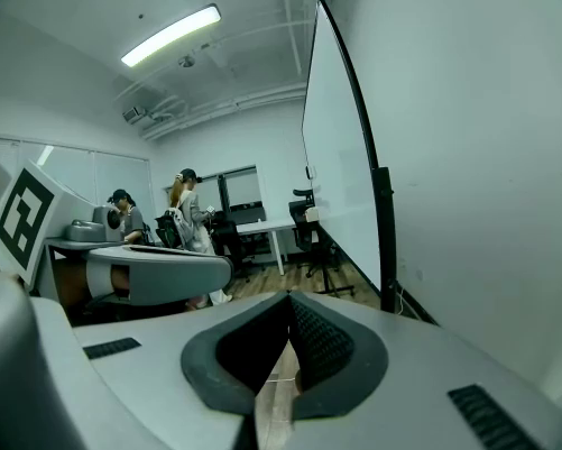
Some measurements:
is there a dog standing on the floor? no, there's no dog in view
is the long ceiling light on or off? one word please on
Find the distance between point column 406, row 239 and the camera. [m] I'd estimate 1.265 m.
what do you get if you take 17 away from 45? 28
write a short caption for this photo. two people in dark caps stand in a white-walled room with office chairs and a big whiteboard.
